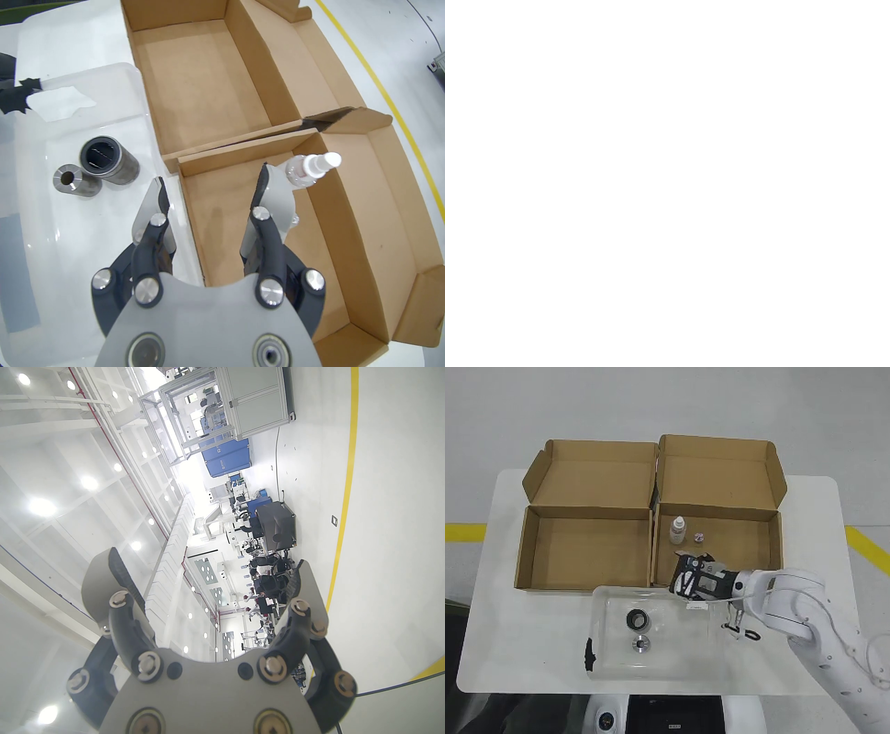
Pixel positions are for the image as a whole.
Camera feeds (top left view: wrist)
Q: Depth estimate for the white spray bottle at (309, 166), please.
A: 171 mm
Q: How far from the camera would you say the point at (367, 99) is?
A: 1223 mm
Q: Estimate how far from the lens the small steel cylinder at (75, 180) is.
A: 206 mm
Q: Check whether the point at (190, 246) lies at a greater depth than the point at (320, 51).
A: no
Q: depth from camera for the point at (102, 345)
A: 209 mm
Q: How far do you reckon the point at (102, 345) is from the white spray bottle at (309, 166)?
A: 359 mm
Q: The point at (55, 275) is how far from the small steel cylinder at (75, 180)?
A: 145 mm
